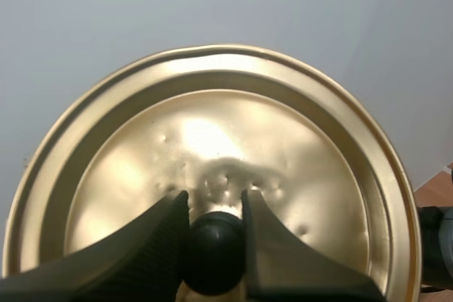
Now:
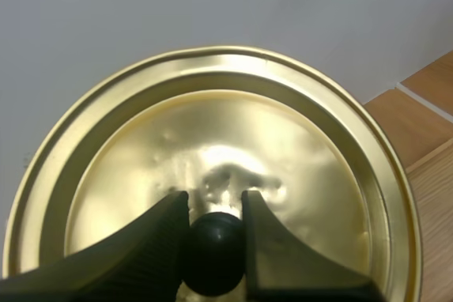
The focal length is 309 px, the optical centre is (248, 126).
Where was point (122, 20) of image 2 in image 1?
hidden
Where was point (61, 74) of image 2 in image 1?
hidden
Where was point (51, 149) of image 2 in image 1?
moved
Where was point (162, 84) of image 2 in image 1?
moved
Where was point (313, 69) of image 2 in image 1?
moved
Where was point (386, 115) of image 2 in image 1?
[440, 198]
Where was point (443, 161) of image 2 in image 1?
out of view
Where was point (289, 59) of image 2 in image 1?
moved
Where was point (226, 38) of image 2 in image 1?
hidden
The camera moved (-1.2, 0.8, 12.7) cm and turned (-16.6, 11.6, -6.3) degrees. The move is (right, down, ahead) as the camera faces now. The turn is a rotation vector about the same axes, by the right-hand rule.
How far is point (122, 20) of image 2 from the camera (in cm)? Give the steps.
In image 1: hidden, so can't triangulate
Depth ≈ 27.9 cm
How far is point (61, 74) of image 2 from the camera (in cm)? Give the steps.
In image 1: hidden, so can't triangulate
Depth ≈ 28.1 cm
